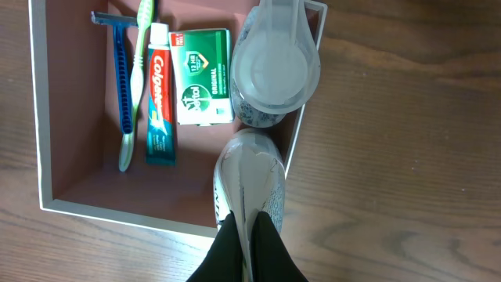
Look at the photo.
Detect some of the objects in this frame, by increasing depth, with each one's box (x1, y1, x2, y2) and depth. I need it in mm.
green soap box: [169, 29, 234, 125]; 231 mm
blue razor: [91, 12, 138, 134]; 233 mm
white open box: [30, 0, 305, 237]; 234 mm
green toothbrush: [119, 0, 154, 172]; 250 mm
red toothpaste tube: [146, 23, 175, 165]; 271 mm

